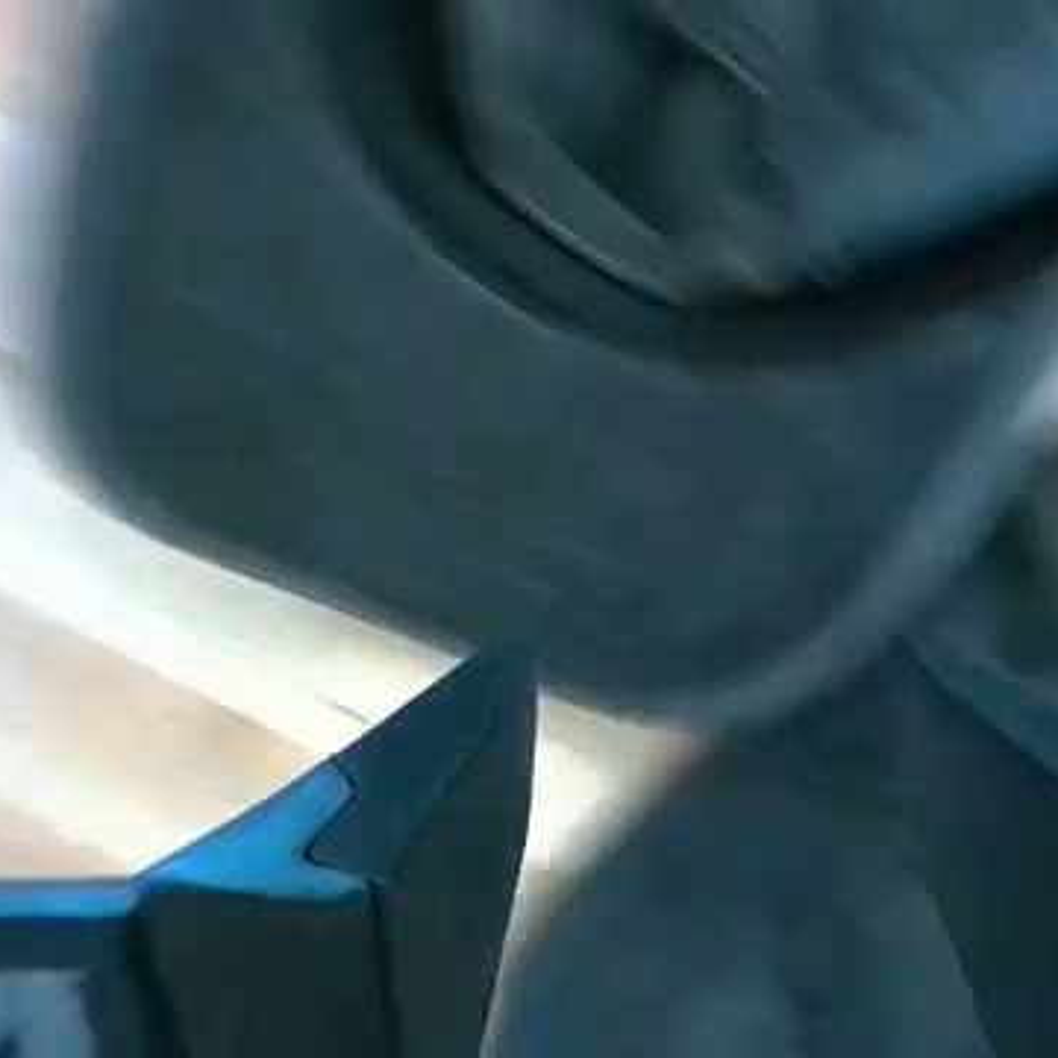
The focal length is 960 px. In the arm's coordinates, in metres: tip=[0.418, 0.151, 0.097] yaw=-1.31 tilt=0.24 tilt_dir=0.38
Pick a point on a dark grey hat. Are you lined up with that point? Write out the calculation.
Dark grey hat: at (568, 292)
Where the gripper would land: (703, 559)
Offset right in the image ≈ -0.029 m
Offset up in the image ≈ 0.056 m
Image right, in the arm's axes = (cos(yaw), sin(yaw)) = (cos(-1.31), sin(-1.31)) = (0.258, -0.966)
Image up, in the arm's axes = (-sin(yaw), cos(yaw)) = (0.966, 0.258)
Move = offset right * image right + offset up * image up = -0.029 * (0.258, -0.966) + 0.056 * (0.966, 0.258) = (0.047, 0.042) m
New position = tip + move = (0.418, 0.151) + (0.047, 0.042) = (0.465, 0.193) m
Distance to move = sqrt(0.047^2 + 0.042^2) = 0.063 m
Lined up (within 0.02 m)? 0.063 >= 0.02, so no
